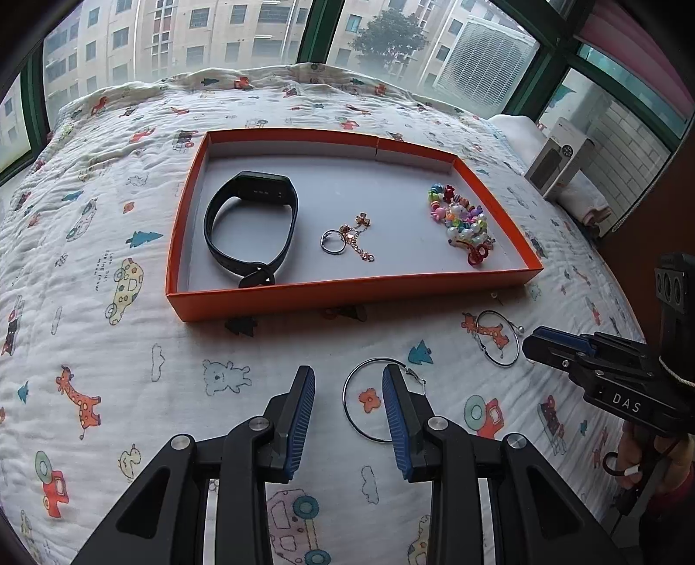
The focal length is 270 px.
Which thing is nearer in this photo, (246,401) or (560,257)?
(246,401)

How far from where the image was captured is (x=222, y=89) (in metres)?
0.337

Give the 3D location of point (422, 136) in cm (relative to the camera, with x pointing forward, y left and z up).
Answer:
(38.7, -12.3, 24.5)

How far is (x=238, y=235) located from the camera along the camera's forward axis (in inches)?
6.97

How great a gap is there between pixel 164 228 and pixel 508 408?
0.286m

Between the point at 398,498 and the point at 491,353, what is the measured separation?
0.123 metres

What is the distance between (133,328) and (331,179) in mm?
205

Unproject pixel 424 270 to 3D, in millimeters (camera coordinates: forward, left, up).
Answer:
(202, -59, 10)

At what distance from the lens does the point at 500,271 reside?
0.599 feet

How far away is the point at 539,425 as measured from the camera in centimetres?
14.5

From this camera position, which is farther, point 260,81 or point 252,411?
point 260,81

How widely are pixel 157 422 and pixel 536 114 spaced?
39.95 inches

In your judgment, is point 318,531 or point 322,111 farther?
point 322,111

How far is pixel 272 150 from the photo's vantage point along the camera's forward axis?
0.798ft

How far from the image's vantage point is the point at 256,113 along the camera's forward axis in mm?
302

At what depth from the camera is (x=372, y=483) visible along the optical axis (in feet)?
0.354

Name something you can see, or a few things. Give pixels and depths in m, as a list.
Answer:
- tray (348, 292): 0.151 m
- quilt (130, 357): 0.111 m

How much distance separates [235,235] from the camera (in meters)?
0.177
